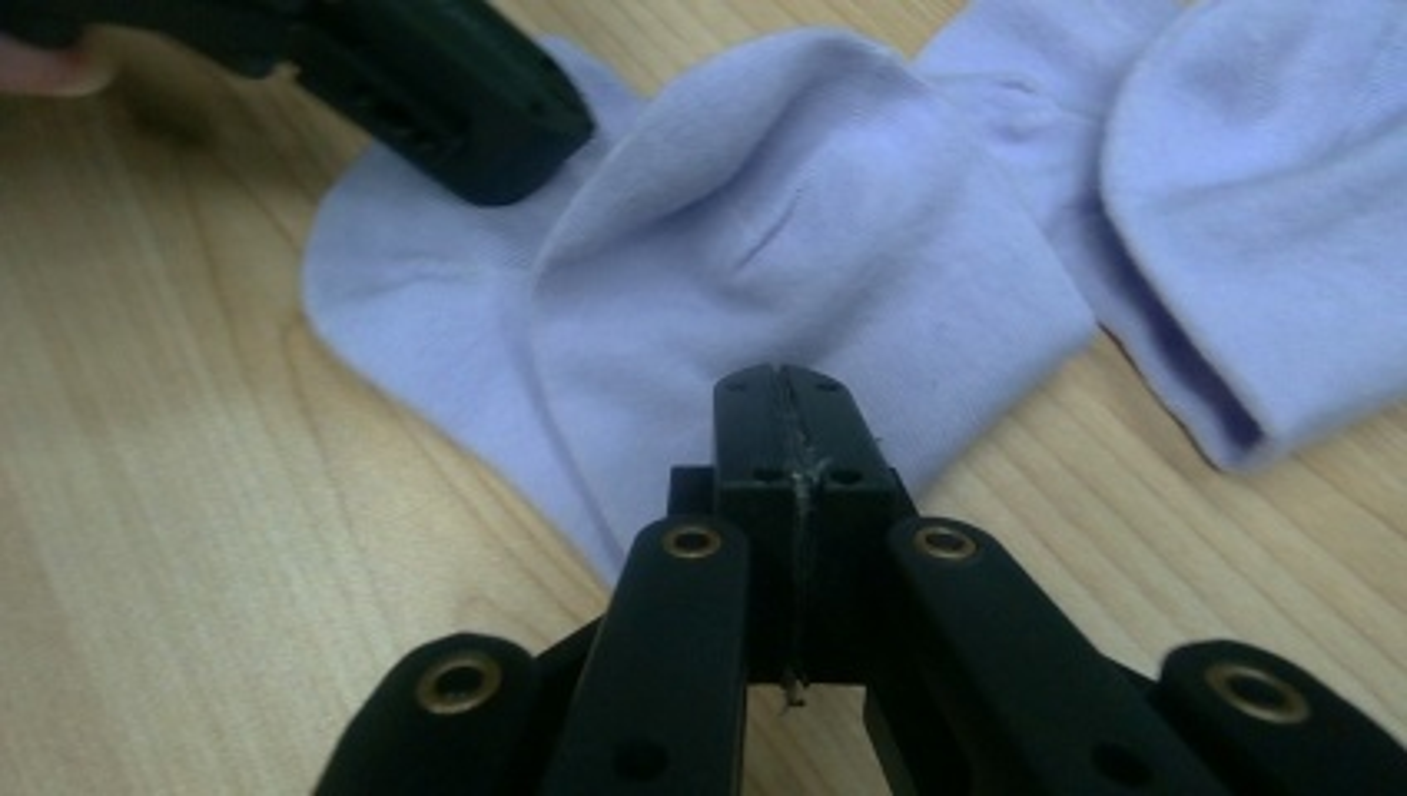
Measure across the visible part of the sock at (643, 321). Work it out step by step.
True size ≈ 10.5 cm
Edges: (400, 395), (1023, 208)
Size in pixels = √((1023 − 400)² + (395 − 208)²) = 650 px
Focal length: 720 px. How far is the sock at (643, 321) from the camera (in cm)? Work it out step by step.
Depth = focal length × true size / size in pixels = 720 × 10.5 / 650 = 11.6 cm
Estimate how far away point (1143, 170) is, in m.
0.12
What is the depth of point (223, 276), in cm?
12.6
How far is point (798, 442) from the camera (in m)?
0.08
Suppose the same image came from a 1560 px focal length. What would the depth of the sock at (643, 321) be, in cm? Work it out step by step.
Depth = focal length × true size / size in pixels = 1560 × 10.5 / 650 = 25.2 cm
